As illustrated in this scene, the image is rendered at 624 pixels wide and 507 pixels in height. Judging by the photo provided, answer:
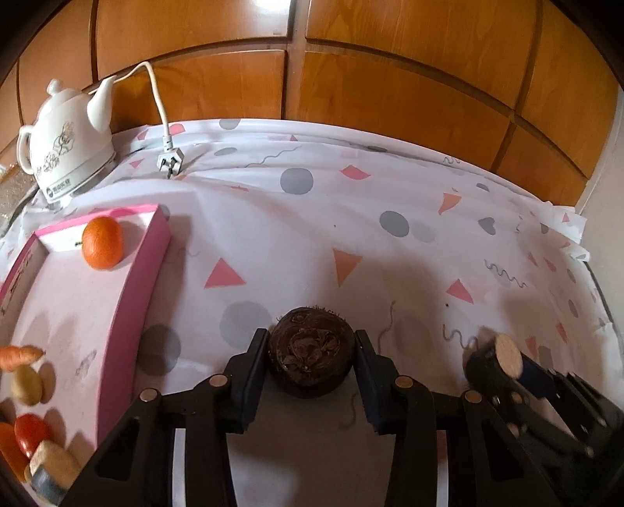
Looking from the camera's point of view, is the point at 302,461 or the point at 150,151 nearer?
the point at 302,461

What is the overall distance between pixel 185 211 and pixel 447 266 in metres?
0.226

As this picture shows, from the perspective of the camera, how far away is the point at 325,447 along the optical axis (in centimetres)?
9.1

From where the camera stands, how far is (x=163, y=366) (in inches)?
4.03

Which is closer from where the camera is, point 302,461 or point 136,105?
point 302,461

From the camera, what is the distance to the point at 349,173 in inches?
8.36

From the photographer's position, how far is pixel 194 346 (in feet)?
0.372

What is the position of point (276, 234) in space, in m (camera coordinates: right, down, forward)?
(-0.025, -0.028, 0.177)

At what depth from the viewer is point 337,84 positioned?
10.30 inches

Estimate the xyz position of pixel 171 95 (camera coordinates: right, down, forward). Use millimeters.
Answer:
(-220, -280, 256)

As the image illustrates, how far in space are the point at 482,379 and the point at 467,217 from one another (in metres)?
0.191

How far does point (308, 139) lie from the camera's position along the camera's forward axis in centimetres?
29.2

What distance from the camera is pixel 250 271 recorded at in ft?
0.501

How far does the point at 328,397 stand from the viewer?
109 mm

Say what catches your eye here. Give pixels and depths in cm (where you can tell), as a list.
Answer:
- white electric kettle (66, 144)
- carrot (21, 357)
- potato (26, 385)
- tomato (31, 433)
- pink box (129, 285): 10.0 cm

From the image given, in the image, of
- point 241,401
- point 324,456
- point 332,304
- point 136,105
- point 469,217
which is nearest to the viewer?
point 241,401
